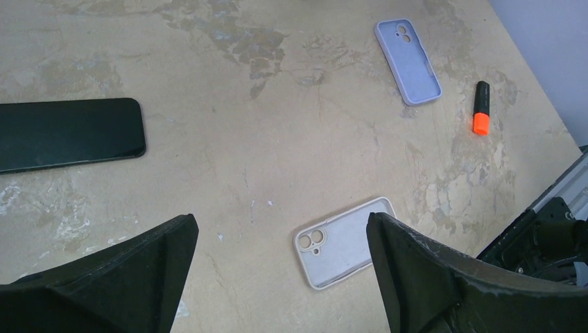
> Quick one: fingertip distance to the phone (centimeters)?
~29.1 cm.
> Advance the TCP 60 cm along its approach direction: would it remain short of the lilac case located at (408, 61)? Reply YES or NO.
NO.
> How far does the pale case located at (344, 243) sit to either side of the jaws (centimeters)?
6.8 cm to the right.
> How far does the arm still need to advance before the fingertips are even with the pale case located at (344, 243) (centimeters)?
~10.9 cm.
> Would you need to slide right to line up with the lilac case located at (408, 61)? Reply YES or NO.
YES.
